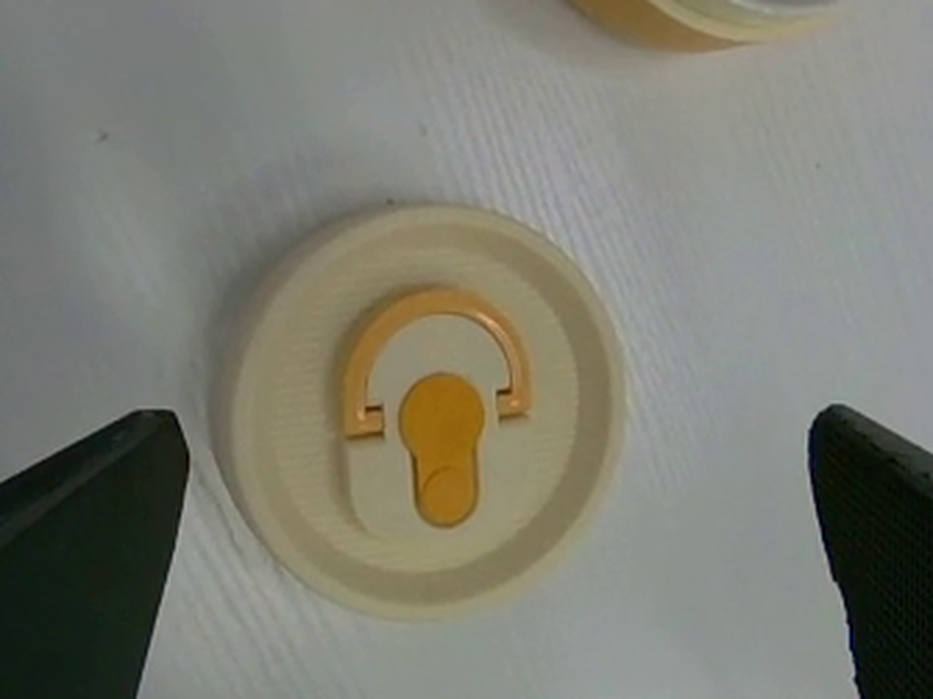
Determine the physical width of the lid seen at 424,391.

115mm

How far into the scene is the lid seen at 424,391, counting from the camera?

294mm

